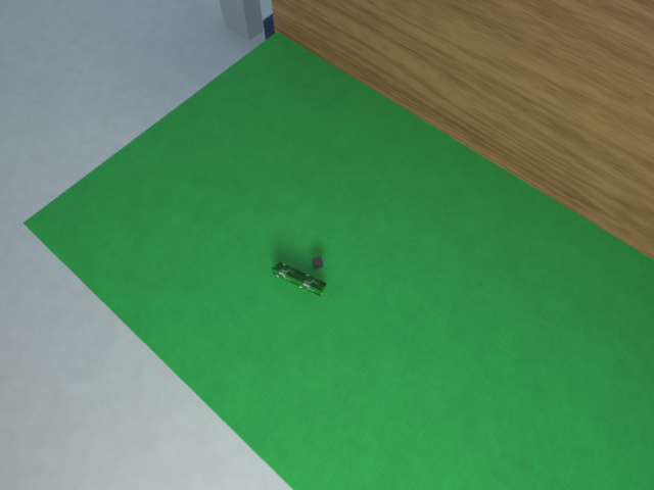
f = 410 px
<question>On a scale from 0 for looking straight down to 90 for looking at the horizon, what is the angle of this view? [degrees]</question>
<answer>25°.</answer>
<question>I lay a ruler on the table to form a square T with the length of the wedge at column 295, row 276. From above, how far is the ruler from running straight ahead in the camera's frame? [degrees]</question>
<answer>26°.</answer>
